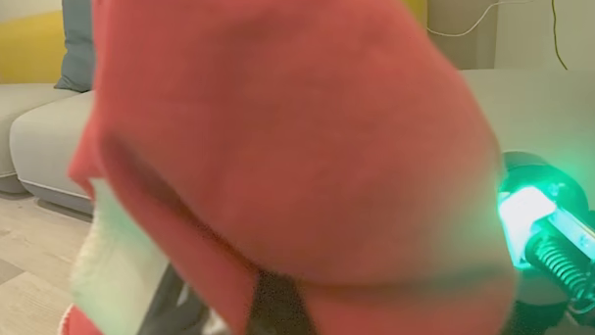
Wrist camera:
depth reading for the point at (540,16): 5.3 feet
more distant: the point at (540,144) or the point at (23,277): The point at (23,277)
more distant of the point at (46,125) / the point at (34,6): The point at (34,6)
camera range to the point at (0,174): 5.6 feet
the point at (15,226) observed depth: 4.9 feet
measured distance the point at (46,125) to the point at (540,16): 5.3 feet
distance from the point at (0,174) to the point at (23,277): 2.3 feet
